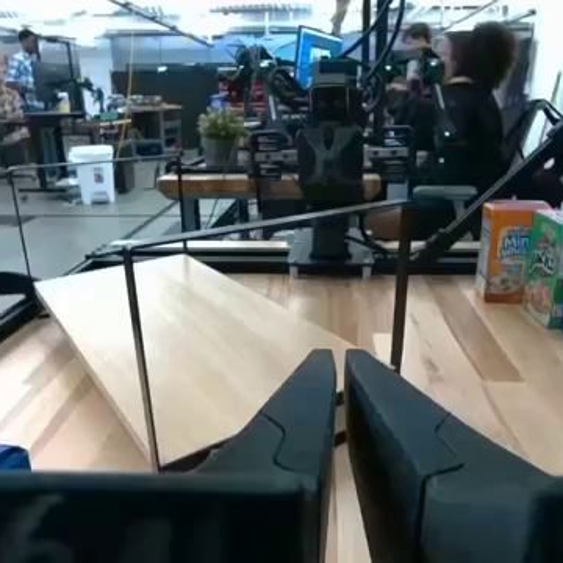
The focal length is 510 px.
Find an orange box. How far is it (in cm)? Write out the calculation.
Location: (507, 216)
Endpoints: (506, 303), (516, 200)
Apparent size = √((516 - 506)² + (303 - 200)²) = 103 px
Physical size ≈ 13.1 cm
Distance from the camera = focal length × physical size / apparent size = 510 × 13.1 / 103 = 64.9 cm
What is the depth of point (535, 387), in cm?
46.2
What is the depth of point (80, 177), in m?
5.199
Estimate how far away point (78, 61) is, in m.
4.947
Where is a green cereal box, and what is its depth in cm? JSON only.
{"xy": [555, 225], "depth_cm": 56.1}
